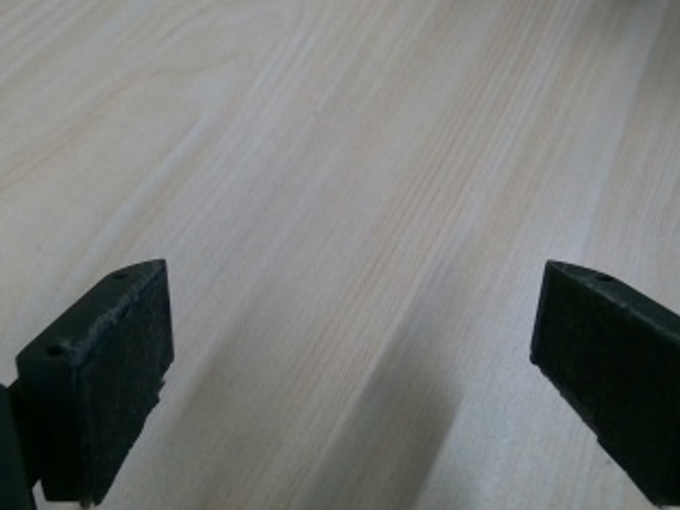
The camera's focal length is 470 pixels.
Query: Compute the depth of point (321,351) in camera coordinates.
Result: 12.6 cm
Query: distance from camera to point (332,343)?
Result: 12.7 cm
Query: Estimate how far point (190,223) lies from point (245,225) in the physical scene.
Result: 1.6 cm
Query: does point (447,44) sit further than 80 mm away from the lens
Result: Yes
